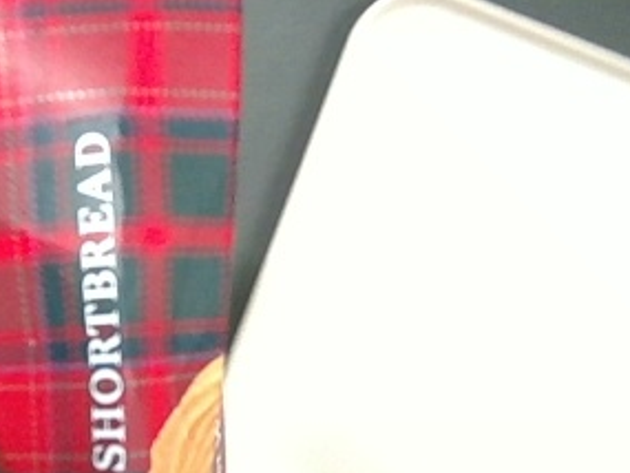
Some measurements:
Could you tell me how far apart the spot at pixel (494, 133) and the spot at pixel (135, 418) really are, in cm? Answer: 35.5 centimetres
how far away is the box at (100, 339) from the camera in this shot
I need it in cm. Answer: 8.5 centimetres
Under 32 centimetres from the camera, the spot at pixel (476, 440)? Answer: Nope
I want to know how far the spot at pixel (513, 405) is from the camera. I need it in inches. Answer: 17.3 inches
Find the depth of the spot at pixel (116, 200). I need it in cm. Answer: 8.3 centimetres
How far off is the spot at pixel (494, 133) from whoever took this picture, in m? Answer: 0.422 metres
